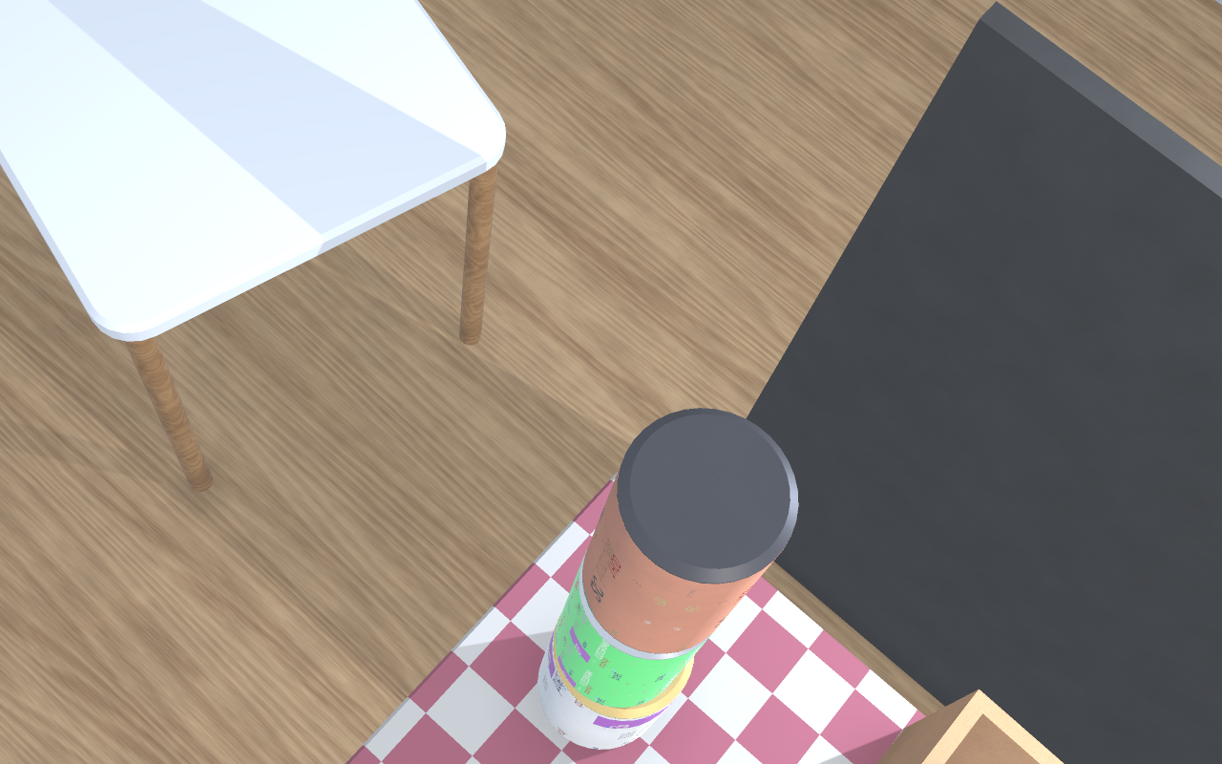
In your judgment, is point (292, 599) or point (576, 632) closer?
point (576, 632)

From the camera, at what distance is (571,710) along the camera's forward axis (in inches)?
28.88

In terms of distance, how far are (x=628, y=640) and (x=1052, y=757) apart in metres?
0.27

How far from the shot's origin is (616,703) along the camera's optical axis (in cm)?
68.8

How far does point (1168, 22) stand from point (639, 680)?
6.167ft

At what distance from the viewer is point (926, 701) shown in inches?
66.24

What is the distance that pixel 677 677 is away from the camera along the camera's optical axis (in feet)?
2.34

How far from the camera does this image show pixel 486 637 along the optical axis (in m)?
0.82

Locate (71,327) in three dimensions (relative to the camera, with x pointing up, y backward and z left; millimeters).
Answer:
(68, -1732, 673)

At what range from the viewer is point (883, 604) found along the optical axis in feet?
5.24

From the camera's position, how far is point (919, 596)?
1.52 metres

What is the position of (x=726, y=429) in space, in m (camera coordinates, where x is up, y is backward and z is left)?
(-0.017, -0.504, -0.042)

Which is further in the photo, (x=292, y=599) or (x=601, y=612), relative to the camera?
(x=292, y=599)

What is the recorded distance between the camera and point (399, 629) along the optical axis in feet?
5.37

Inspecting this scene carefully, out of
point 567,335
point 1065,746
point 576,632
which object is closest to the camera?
point 576,632

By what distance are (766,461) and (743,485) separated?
0.042 ft

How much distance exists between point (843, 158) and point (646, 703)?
4.591 feet

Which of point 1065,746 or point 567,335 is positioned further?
point 567,335

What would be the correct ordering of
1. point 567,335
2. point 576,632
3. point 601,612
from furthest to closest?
point 567,335
point 576,632
point 601,612

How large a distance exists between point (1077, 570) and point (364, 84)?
82.6cm

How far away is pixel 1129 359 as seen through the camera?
101.0 centimetres

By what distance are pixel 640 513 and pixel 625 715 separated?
0.820 feet

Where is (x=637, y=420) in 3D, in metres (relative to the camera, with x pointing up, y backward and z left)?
(-0.050, -1.780, -0.034)
